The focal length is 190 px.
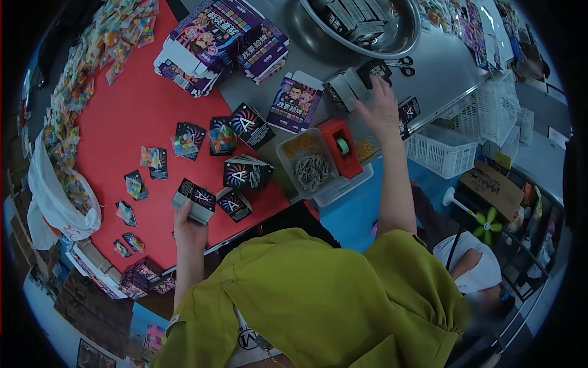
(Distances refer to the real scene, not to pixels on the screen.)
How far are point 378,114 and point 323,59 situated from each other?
0.256m

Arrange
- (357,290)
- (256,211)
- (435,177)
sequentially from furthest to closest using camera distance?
1. (435,177)
2. (256,211)
3. (357,290)

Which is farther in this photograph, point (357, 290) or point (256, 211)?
point (256, 211)

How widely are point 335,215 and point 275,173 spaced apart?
2.851ft

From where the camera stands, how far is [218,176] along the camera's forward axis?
0.448 m

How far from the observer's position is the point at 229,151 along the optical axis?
43.9 cm

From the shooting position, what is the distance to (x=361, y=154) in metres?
0.500

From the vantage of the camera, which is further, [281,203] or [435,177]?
[435,177]

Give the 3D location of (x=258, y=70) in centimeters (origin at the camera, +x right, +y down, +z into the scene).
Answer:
(-6.2, -21.9, 31.3)

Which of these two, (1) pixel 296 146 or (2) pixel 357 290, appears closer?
(2) pixel 357 290

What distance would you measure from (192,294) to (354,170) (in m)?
0.431

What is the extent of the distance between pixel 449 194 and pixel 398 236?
2.166 meters

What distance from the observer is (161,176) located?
0.421 meters

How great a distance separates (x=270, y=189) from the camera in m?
0.491

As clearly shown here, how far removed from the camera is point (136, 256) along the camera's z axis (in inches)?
19.91

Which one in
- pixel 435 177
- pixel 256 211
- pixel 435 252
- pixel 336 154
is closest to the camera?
pixel 336 154

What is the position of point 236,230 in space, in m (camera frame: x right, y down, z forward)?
(-0.157, 0.134, 0.522)

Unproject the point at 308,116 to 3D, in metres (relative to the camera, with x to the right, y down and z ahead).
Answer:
(0.044, -0.164, 0.436)

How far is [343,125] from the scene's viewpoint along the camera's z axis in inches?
15.78

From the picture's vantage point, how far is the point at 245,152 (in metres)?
0.448

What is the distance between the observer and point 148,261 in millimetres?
518

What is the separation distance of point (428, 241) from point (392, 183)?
107.0cm

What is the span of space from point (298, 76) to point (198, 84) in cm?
22.4
